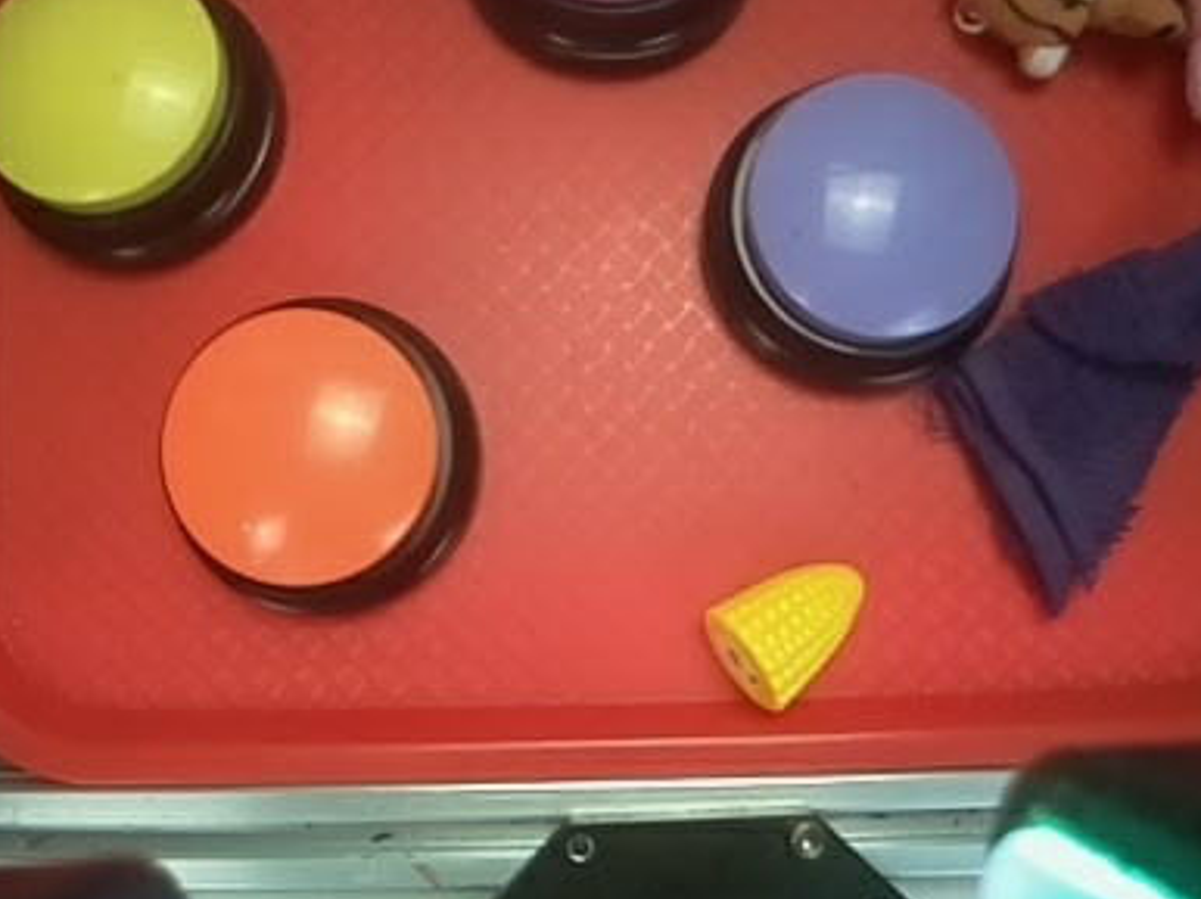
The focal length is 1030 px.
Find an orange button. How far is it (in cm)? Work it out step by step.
Pixel: (303, 455)
Endpoints: (202, 547), (400, 349)
Apparent size = √((400 - 202)² + (547 - 349)²) = 280 px
Real size ≈ 6.8 cm
Distance from the camera = focal length · real size / apparent size = 1030 · 6.8 / 280 = 25.0 cm
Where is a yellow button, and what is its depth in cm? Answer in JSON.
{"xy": [104, 69], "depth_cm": 25.3}
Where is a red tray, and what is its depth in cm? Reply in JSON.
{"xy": [490, 194], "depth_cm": 28.7}
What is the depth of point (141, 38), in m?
0.254
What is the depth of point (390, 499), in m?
0.249
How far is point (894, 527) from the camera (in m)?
0.286
